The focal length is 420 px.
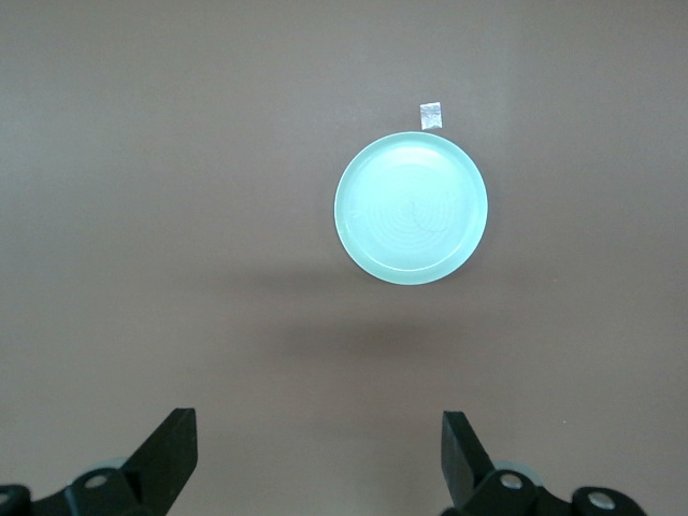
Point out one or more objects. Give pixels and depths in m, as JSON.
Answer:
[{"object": "small tape square", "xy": [430, 115], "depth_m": 0.495}]

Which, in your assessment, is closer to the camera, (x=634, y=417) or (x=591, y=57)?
(x=591, y=57)

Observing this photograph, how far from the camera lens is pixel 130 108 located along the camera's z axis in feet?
1.696

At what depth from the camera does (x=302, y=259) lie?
54.5 centimetres

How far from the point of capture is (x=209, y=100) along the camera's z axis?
0.508m

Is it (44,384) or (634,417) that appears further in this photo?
(44,384)

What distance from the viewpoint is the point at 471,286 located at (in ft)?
1.763

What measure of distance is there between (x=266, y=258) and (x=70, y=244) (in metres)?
0.272

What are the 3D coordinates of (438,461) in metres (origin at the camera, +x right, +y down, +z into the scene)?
(0.130, 0.285, 0.594)

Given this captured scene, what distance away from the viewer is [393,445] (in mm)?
595

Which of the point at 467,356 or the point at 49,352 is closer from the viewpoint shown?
the point at 467,356

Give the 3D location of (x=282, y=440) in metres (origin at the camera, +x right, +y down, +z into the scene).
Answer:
(-0.095, 0.259, 0.606)

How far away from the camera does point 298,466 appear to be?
61.4 cm

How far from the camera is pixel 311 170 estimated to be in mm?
519

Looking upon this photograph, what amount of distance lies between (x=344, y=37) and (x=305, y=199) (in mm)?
194

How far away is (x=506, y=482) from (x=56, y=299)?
0.658m

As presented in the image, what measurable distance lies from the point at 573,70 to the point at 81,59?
23.15 inches

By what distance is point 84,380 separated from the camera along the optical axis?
1.996 feet
